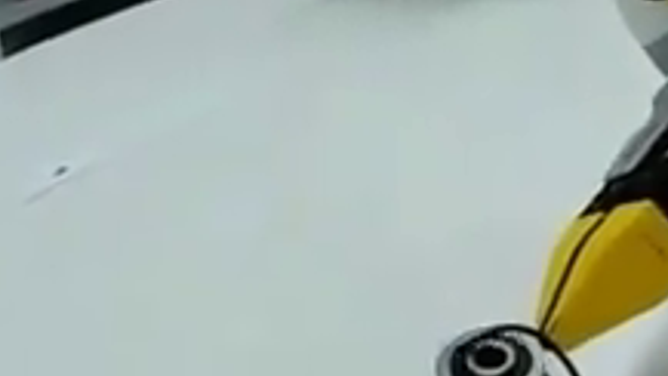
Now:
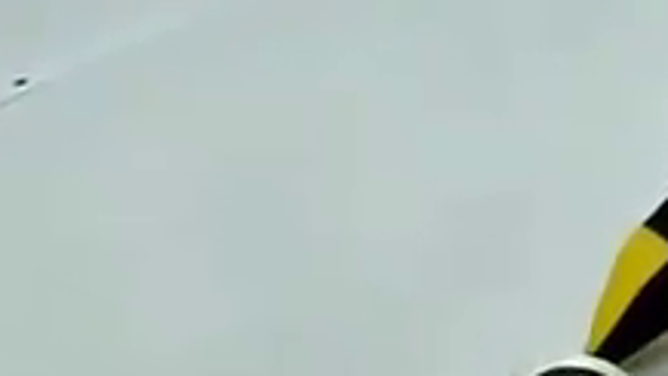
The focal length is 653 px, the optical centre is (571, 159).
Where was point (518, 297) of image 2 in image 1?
[465, 293]
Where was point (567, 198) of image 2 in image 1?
[509, 218]
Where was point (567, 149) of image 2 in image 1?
[513, 179]
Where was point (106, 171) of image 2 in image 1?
[145, 233]
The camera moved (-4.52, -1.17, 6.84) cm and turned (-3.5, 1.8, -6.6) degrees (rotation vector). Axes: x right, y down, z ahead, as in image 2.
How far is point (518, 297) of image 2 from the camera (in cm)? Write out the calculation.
Match in image 1: (465, 293)
Lens distortion: small
Corrected for the turn = (465, 293) rotated by (3.5, -1.8, 6.6) degrees = (433, 239)
Disparity in x = 433 - 518 = -85 px
Pixels from centre = 433 - 571 = -138 px
Depth = (focal length × move right - pixels from centre × move ahead) / disparity = (653 × (-4.52) - (-138) × 6.84) / (-85) = (-2951.56 - (-943.92)) / (-85) = -2007.64 / (-85) = 23.6 cm
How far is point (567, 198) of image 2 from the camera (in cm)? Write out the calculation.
Match in image 1: (509, 218)
Lens distortion: small
Corrected for the turn = (509, 218) rotated by (3.5, -1.8, 6.6) degrees = (484, 169)
Disparity in x = 484 - 567 = -83 px
Pixels from centre = 484 - 571 = -87 px
Depth = (focal length × move right - pixels from centre × move ahead) / disparity = (653 × (-4.52) - (-87) × 6.84) / (-83) = (-2951.56 - (-595.08)) / (-83) = -2356.48 / (-83) = 28.4 cm
